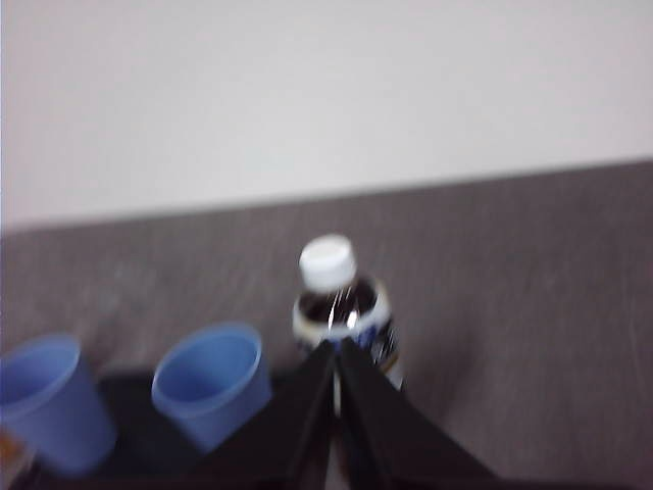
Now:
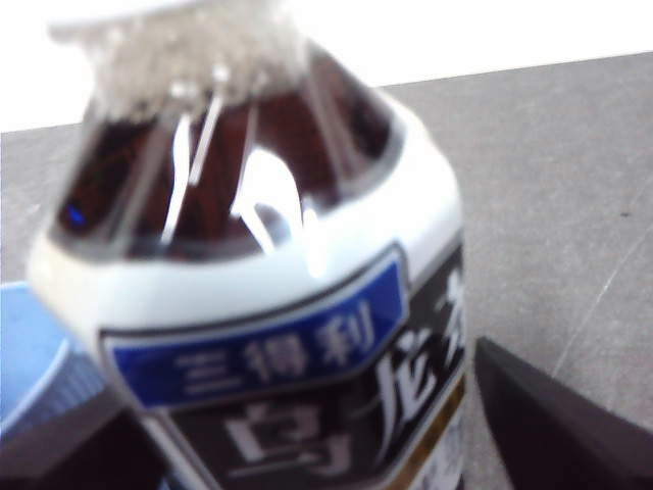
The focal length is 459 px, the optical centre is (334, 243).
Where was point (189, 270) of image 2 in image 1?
[336, 331]
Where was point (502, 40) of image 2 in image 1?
[470, 155]
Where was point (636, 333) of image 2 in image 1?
[517, 356]
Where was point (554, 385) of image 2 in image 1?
on the gripper
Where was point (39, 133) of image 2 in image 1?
[135, 212]
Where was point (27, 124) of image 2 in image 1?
[126, 205]
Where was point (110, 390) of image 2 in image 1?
on the gripper
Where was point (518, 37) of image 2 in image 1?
[481, 153]
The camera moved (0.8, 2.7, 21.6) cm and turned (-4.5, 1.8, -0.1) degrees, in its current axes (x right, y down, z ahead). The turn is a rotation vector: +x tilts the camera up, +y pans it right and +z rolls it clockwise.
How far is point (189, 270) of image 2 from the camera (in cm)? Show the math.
Same point in image 1: (336, 331)
Lens distortion: small
With the camera's turn undone = (336, 331) rotated by (4.5, -1.8, 0.1) degrees = (322, 294)
Shift in x = 322 - 189 = 133 px
Pixels from centre = 322 - 334 = -12 px
Depth = (focal length × move right - pixels from centre × move ahead) / shift = (459 × 0.8 - (-12) × 21.6) / 133 = (367.2 - (-259.2)) / 133 = 626.4 / 133 = 4.7 cm
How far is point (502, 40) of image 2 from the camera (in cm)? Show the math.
Same point in image 1: (470, 155)
Lens distortion: small
With the camera's turn undone = (470, 155) rotated by (4.5, -1.8, 0.1) degrees = (457, 118)
Shift in y = 118 - 40 = 78 px
Pixels from centre = 118 - 243 = -125 px
Depth = (focal length × move down - pixels from centre × move ahead) / shift = (459 × 2.7 - (-125) × 21.6) / 78 = (1239.3 - (-2700)) / 78 = 3939.3 / 78 = 50.5 cm
